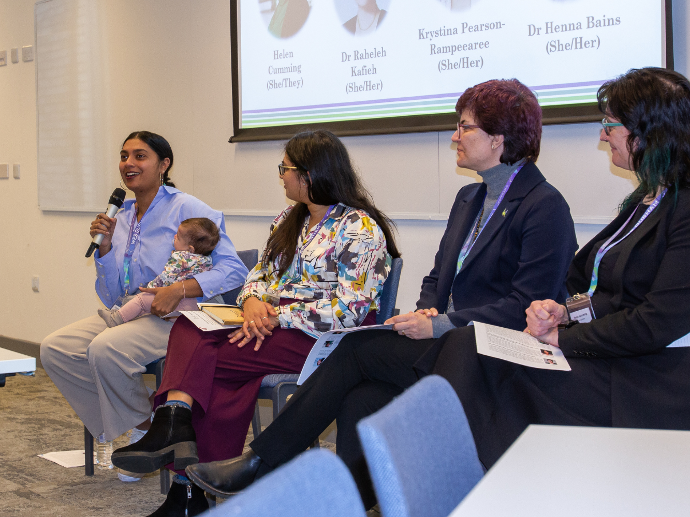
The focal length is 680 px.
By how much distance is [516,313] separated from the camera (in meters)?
2.08

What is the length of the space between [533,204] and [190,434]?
1.28m

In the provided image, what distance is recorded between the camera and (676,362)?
1.62 metres

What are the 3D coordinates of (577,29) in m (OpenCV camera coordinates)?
(0.89, -0.88, 2.62)

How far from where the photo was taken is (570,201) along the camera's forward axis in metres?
2.70

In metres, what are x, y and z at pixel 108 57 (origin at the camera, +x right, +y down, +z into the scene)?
(-1.53, -1.30, 4.38)

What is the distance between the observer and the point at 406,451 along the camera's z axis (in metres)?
0.86

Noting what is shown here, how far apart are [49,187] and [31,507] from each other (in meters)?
2.94

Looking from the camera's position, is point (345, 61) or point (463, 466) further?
point (345, 61)

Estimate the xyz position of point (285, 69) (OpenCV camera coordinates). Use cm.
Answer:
(-30, -96, 347)

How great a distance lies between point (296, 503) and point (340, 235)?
5.85 ft

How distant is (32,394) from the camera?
4.12 meters

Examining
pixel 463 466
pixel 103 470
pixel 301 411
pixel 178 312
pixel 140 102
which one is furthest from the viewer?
pixel 140 102

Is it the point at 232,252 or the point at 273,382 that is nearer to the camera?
the point at 273,382

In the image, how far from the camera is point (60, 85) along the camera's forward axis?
4.64m

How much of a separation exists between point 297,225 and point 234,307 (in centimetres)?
39

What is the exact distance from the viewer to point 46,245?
4891 millimetres

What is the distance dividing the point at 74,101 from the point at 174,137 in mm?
1024

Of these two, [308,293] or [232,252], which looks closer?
[308,293]

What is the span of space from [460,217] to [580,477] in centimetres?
160

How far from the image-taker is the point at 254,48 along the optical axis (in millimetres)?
3580

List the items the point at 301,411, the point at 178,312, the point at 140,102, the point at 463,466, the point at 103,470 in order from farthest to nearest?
the point at 140,102 > the point at 103,470 > the point at 178,312 > the point at 301,411 > the point at 463,466

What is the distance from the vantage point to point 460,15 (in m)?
2.90
